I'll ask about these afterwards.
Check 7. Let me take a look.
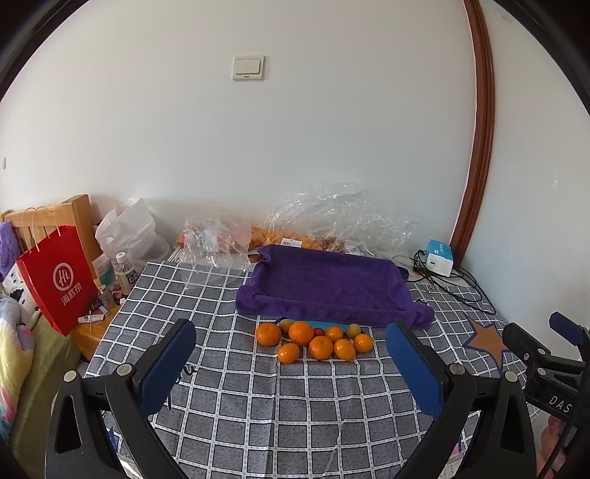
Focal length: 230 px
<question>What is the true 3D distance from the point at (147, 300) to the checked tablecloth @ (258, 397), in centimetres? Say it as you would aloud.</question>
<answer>thirty centimetres</answer>
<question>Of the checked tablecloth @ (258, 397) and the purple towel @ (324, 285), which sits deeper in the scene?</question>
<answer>the purple towel</answer>
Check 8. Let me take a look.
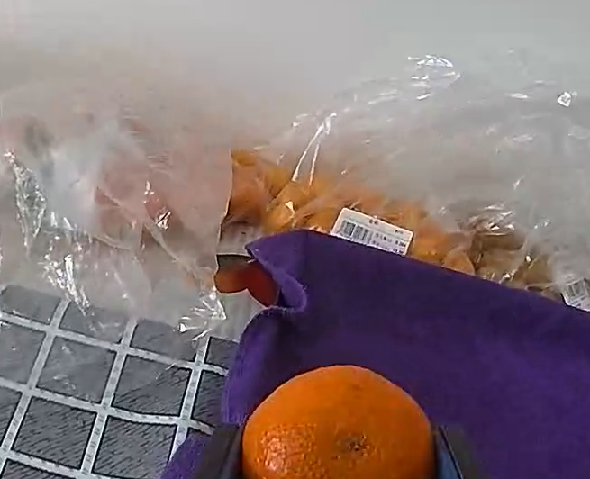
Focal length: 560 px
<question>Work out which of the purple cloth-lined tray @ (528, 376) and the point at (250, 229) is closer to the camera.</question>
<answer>the purple cloth-lined tray @ (528, 376)</answer>
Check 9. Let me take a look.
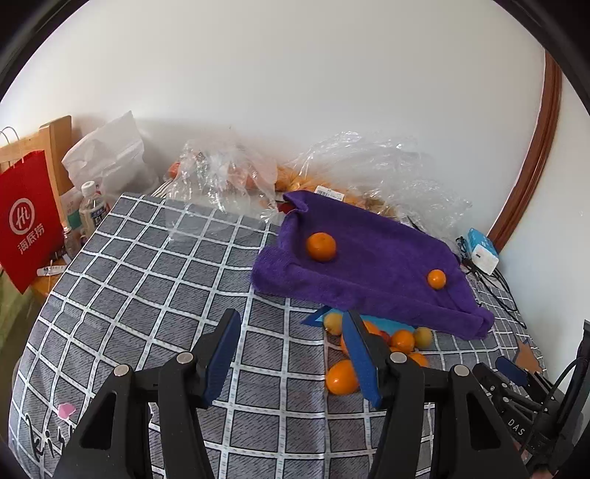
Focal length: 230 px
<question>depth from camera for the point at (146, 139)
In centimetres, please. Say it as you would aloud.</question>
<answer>forty-five centimetres</answer>
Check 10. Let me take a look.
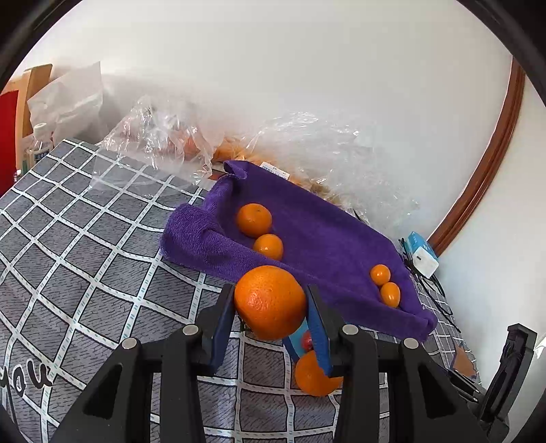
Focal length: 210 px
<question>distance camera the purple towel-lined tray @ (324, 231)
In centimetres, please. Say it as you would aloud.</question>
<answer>thirty-four centimetres</answer>
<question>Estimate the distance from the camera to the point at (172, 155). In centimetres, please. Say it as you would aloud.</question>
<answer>twenty-five centimetres</answer>
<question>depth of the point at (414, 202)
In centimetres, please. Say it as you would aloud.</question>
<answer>forty centimetres</answer>
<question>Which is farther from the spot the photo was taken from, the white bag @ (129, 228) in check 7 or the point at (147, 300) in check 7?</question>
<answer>the white bag @ (129, 228) in check 7</answer>
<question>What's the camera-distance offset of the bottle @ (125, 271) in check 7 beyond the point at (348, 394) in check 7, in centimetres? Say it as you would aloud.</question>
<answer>nineteen centimetres</answer>
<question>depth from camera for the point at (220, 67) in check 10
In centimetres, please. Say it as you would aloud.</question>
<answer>thirty-three centimetres</answer>
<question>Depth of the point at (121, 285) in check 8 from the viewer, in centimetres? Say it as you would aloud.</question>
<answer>thirty-one centimetres</answer>
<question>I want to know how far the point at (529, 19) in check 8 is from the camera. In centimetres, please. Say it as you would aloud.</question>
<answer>forty-one centimetres</answer>
